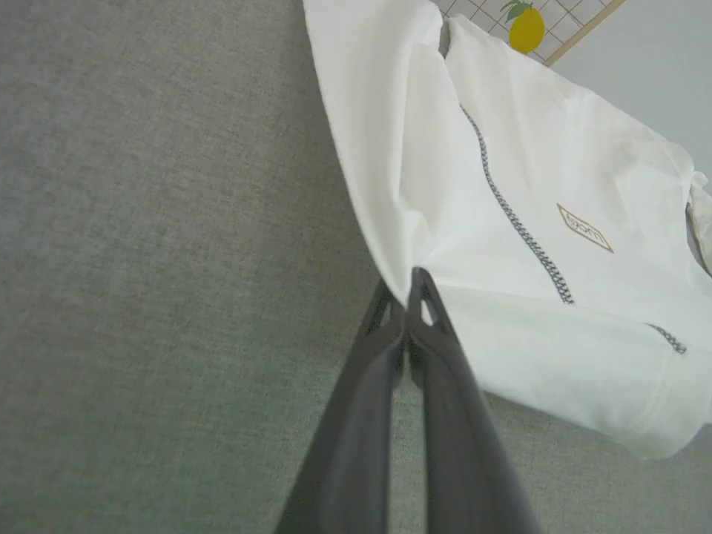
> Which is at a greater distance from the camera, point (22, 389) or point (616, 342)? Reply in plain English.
Between point (22, 389) and point (616, 342), the greater distance from the camera belongs to point (616, 342).
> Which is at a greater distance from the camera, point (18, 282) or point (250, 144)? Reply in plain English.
Between point (18, 282) and point (250, 144), the greater distance from the camera belongs to point (250, 144).
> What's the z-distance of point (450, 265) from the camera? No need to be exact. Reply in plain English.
The camera sees point (450, 265) at a depth of 6 in.
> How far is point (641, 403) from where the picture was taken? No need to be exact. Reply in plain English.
The distance between the camera and point (641, 403) comes out to 6 in.
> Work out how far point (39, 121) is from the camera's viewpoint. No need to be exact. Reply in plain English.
Point (39, 121) sits 6 in from the camera.
